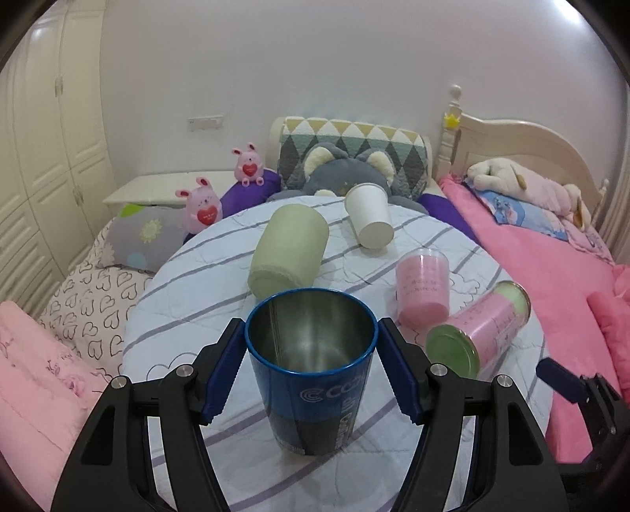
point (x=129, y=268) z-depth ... 0.88 m
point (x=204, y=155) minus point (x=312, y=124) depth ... 0.27 m
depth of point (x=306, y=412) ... 0.10 m
